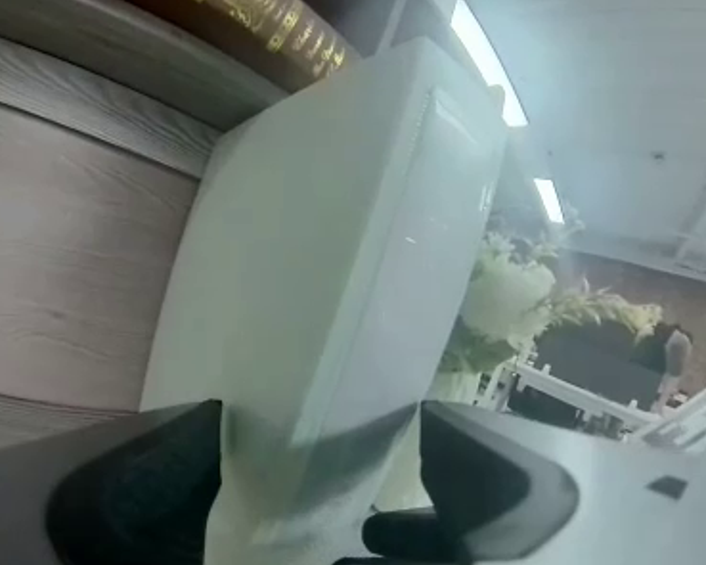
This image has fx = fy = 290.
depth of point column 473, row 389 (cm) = 28.0
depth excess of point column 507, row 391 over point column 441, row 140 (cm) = 203.1
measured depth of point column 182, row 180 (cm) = 24.2
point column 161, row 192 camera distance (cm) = 23.2
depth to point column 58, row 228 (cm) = 17.7
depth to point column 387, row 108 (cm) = 9.7
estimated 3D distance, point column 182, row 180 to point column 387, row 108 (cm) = 23.3
